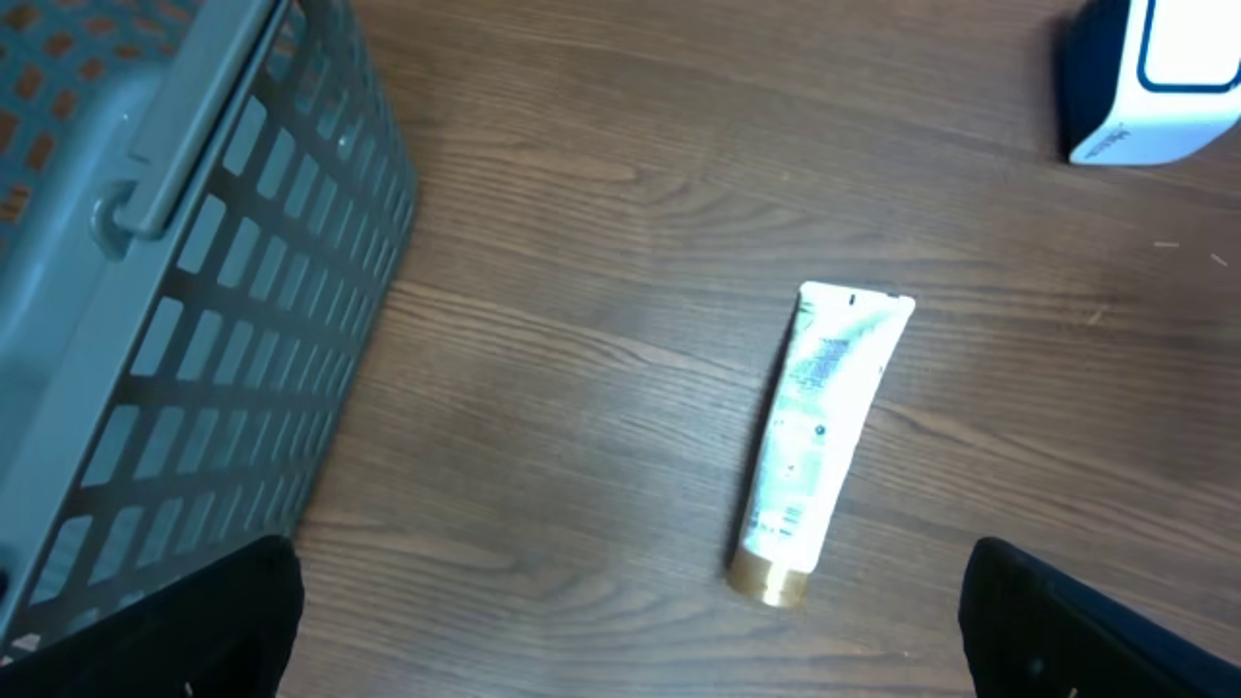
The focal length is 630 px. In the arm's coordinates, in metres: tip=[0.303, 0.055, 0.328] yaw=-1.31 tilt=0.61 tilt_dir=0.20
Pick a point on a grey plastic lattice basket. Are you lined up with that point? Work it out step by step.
Grey plastic lattice basket: at (208, 171)
Spot straight below the gripper: (598, 477)
Offset right in the picture ≈ -0.122 m
Offset up in the picture ≈ 0.100 m
Picture right, in the arm's axes = (cos(yaw), sin(yaw)) = (cos(-1.31), sin(-1.31)) = (0.258, -0.966)
Picture up, in the arm's axes = (-sin(yaw), cos(yaw)) = (0.966, 0.258)
Move = offset right * picture right + offset up * picture up = -0.122 * (0.258, -0.966) + 0.100 * (0.966, 0.258) = (0.065, 0.144) m
Goal = tip + move = (0.303, 0.055) + (0.065, 0.144) = (0.368, 0.199) m
Length of the move = sqrt(0.065^2 + 0.144^2) = 0.158 m
Lined up (within 0.02 m)? 0.158 >= 0.02, so no
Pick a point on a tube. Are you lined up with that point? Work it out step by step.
Tube: at (850, 320)
Spot straight below the gripper: (598, 477)
Offset right in the picture ≈ 0.167 m
Offset up in the picture ≈ 0.107 m
Picture right, in the arm's axes = (cos(yaw), sin(yaw)) = (cos(-1.31), sin(-1.31)) = (0.258, -0.966)
Picture up, in the arm's axes = (-sin(yaw), cos(yaw)) = (0.966, 0.258)
Move = offset right * picture right + offset up * picture up = 0.167 * (0.258, -0.966) + 0.107 * (0.966, 0.258) = (0.146, -0.134) m
Goal = tip + move = (0.303, 0.055) + (0.146, -0.134) = (0.449, -0.079) m
Length of the move = sqrt(0.146^2 + (-0.134)^2) = 0.198 m
Lined up (within 0.02 m)? 0.198 >= 0.02, so no
